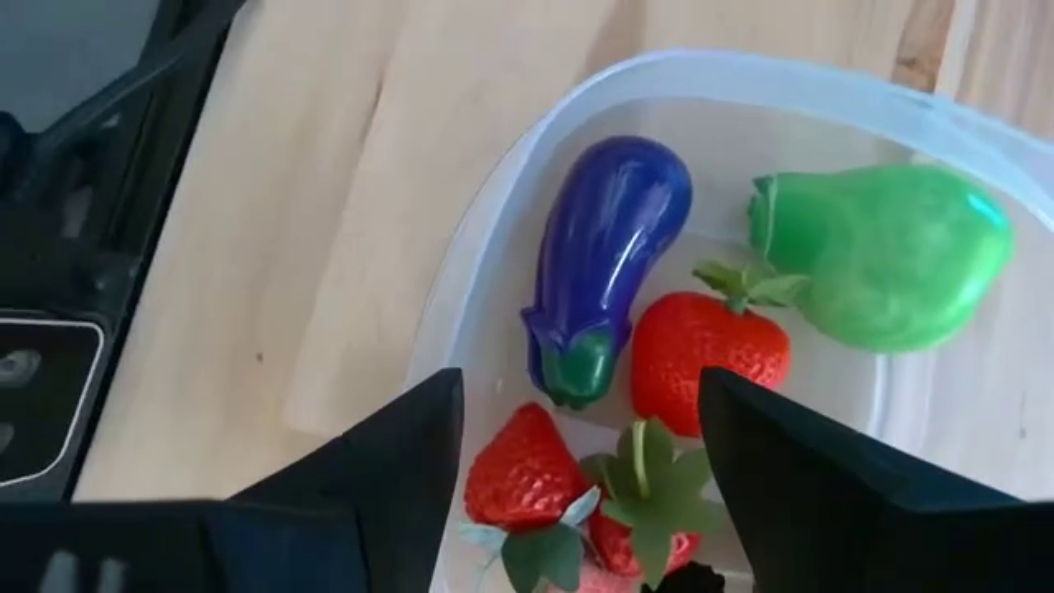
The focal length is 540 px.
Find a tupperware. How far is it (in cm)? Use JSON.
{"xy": [755, 116], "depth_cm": 17.2}
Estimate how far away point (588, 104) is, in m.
0.17
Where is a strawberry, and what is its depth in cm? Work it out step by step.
Pixel: (700, 330)
Edge pixels: (635, 337), (789, 364)
Span in pixels = sqrt((789 - 635)^2 + (364 - 337)^2) = 156 px
True span: about 4.0 cm
Distance from the camera = focal length * true span / span in pixels = 540 * 4.0 / 156 = 13.8 cm
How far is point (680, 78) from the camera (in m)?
0.17
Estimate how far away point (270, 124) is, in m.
0.16
